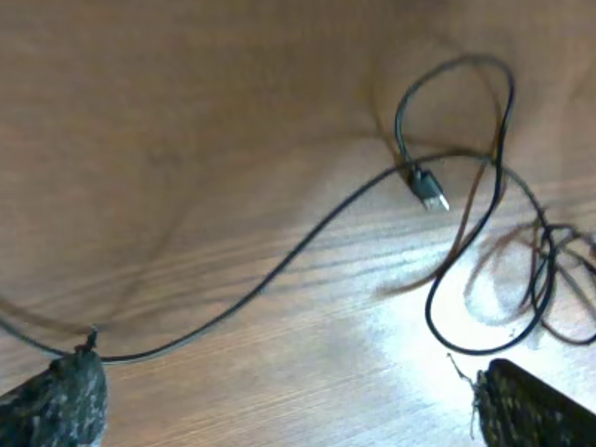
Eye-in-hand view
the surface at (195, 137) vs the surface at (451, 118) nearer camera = The surface at (195, 137)
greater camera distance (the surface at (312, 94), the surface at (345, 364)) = The surface at (345, 364)
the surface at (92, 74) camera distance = 221mm
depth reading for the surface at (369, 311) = 303mm
